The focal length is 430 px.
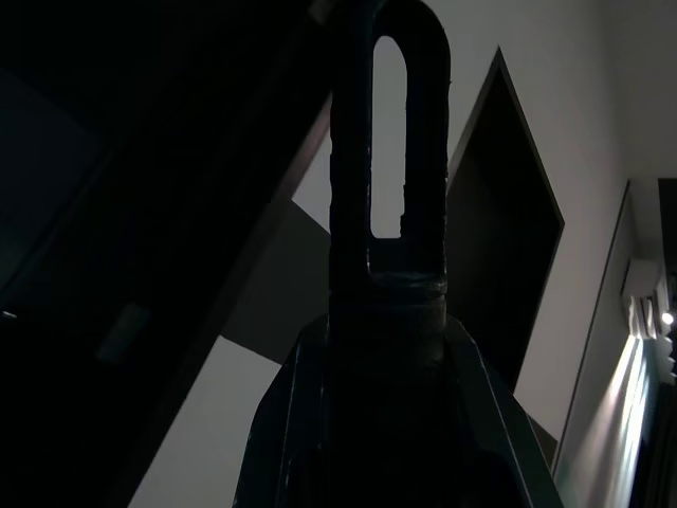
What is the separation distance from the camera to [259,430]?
0.066 m

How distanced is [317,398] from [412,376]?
17 millimetres

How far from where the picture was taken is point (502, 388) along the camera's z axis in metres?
0.073

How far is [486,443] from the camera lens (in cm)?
6.4

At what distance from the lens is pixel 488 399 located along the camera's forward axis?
0.071 metres

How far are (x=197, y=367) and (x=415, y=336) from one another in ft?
2.184

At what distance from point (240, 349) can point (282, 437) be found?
0.722m

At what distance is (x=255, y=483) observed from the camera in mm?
61

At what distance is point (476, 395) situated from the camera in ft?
0.234

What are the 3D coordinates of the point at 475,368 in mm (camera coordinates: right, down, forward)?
(25, 21, 77)

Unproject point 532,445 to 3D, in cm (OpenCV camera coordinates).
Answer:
(3.0, 3.0, 6.5)

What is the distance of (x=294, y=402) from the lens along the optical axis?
0.228 feet

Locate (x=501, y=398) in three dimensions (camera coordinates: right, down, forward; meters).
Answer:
(0.027, 0.025, 0.071)

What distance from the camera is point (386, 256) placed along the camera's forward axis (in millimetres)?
76

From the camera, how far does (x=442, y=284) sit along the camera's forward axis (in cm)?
7.5

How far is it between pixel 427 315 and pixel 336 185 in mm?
28

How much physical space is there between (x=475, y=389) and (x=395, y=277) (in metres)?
0.023
